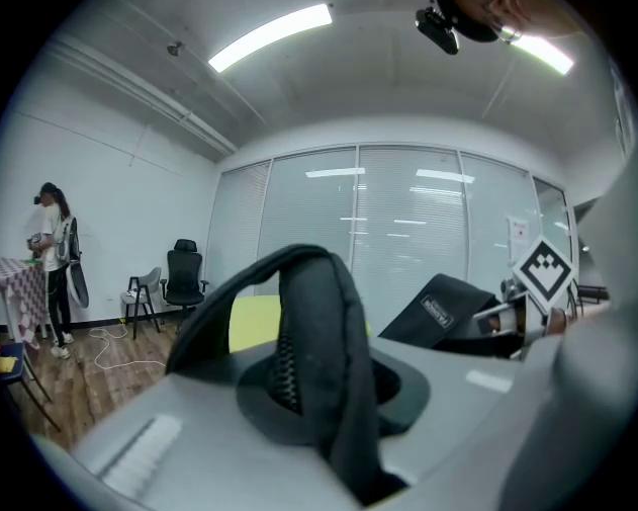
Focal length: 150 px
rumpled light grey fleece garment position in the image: no rumpled light grey fleece garment in view
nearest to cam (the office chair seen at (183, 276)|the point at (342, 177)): the point at (342, 177)
